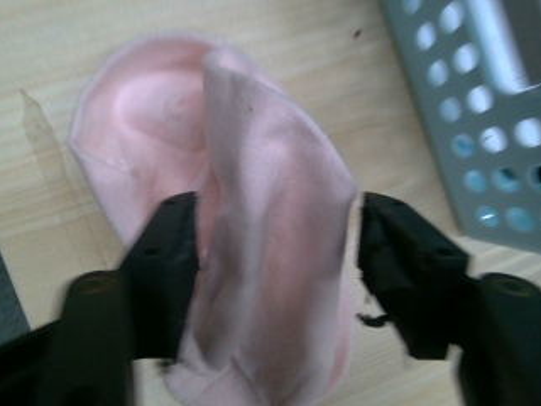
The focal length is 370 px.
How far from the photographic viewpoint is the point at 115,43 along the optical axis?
0.147 m

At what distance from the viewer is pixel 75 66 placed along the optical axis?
0.144m

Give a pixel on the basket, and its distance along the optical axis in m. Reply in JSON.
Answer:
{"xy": [499, 144], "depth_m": 0.132}

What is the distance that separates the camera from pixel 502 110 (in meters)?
0.125

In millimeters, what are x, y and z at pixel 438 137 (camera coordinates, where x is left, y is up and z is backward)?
(-72, 28, -162)

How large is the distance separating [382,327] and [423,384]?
35 millimetres

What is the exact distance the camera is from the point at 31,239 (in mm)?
143

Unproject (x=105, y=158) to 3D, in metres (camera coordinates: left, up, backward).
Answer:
(0.058, 0.016, -0.125)

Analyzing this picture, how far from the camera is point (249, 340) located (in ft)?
0.404

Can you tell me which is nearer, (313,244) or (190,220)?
(190,220)

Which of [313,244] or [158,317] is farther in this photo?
[313,244]

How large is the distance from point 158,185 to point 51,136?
2.01 inches

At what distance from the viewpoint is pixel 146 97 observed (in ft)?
0.464

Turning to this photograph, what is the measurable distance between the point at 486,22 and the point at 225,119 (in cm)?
8.8

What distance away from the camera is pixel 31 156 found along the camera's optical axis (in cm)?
14.2

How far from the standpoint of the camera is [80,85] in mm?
145

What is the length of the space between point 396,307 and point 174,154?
0.095 metres

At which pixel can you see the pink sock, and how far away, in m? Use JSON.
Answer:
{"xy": [245, 246], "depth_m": 0.107}
